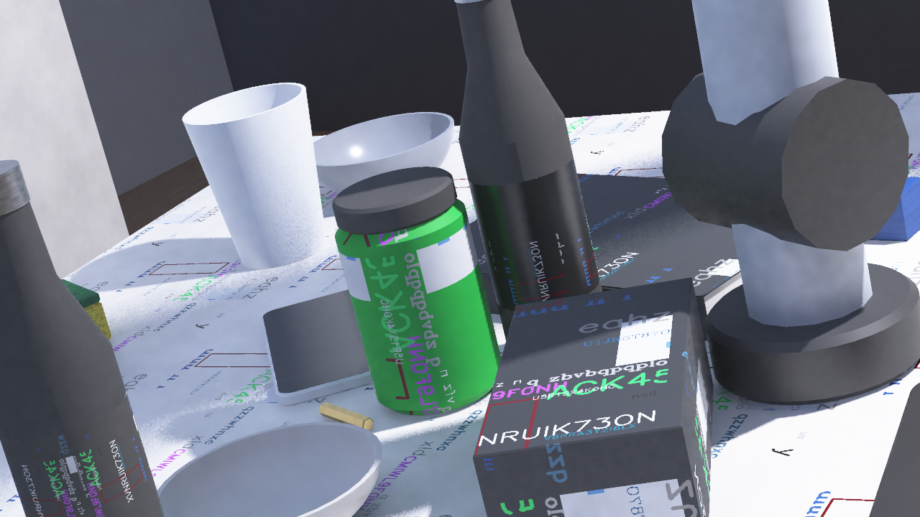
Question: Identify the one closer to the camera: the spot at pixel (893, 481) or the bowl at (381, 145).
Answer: The spot at pixel (893, 481)

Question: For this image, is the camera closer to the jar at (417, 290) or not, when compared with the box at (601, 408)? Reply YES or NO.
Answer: NO

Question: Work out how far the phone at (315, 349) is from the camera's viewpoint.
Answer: 118.3 centimeters

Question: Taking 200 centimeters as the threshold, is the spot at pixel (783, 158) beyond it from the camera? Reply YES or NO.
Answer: NO

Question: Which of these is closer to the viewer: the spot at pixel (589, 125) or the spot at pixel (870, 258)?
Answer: The spot at pixel (870, 258)

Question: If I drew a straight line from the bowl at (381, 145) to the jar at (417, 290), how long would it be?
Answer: 51.3 centimeters

